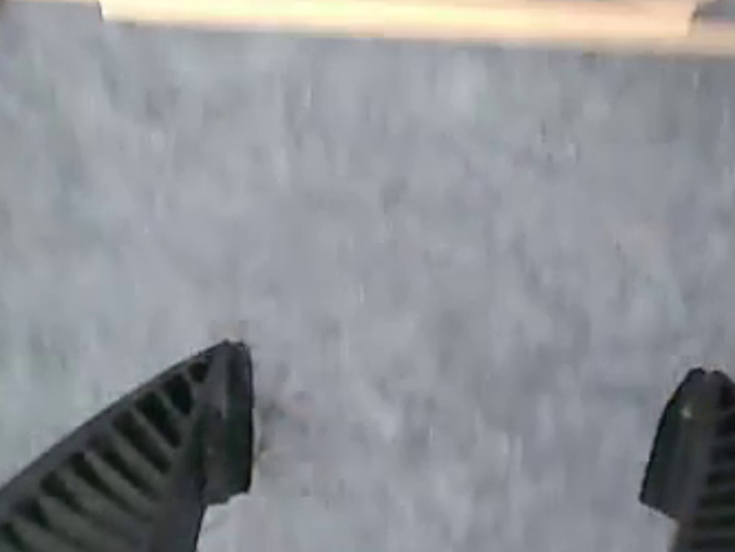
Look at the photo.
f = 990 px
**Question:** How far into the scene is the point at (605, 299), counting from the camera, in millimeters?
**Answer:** approximately 284 millimeters

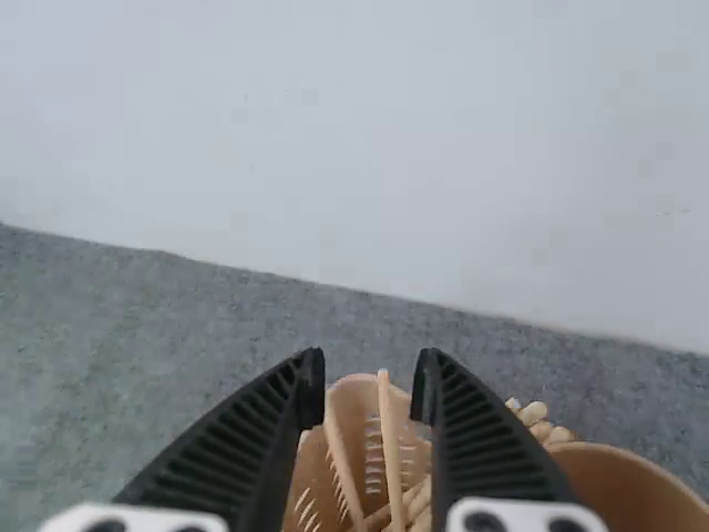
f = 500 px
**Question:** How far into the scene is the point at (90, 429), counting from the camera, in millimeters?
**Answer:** approximately 354 millimeters

